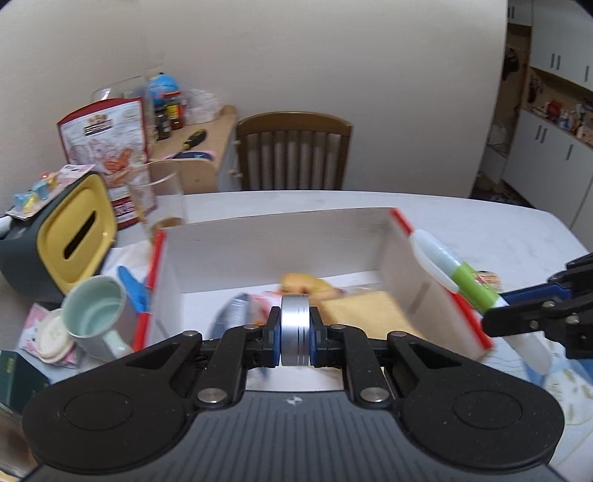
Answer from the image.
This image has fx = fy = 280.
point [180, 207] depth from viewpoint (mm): 342
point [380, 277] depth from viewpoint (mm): 378
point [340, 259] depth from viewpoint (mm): 365
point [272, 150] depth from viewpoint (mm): 1089
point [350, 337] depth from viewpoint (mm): 93
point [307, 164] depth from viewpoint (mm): 1142
